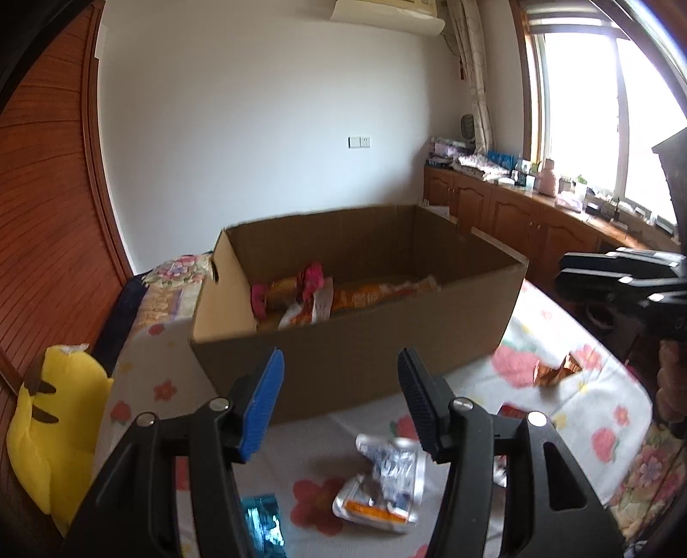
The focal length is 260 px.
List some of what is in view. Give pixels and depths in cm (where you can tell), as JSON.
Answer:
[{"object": "yellow plush toy", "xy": [56, 429]}, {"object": "open cardboard box", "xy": [352, 351], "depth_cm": 18.8}, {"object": "copper-coloured wrapper", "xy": [558, 371], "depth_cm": 21.8}, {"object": "teal wrapper", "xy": [262, 523]}, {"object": "cluttered wooden cabinet", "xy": [536, 214], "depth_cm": 112.2}]

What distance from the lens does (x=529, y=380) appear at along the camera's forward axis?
0.23 meters

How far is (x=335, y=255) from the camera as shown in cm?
40.4

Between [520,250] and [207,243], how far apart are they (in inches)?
84.60

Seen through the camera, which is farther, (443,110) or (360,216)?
(443,110)

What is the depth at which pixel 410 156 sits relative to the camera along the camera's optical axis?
194.1cm

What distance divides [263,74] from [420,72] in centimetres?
123.0

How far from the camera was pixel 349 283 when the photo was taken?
42.9 centimetres

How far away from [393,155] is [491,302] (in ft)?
6.59

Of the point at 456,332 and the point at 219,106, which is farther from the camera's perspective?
the point at 219,106

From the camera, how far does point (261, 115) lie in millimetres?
1471

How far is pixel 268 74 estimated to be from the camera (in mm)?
1316

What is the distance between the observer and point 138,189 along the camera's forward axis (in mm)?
1403

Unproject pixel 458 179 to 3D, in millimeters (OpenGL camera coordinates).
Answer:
(848, 767, -1674)

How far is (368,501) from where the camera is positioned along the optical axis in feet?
0.49

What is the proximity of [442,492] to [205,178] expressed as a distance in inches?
77.82

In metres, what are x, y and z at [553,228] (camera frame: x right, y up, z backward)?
(1.115, 0.297, -1.035)

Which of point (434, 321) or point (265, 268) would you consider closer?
point (434, 321)
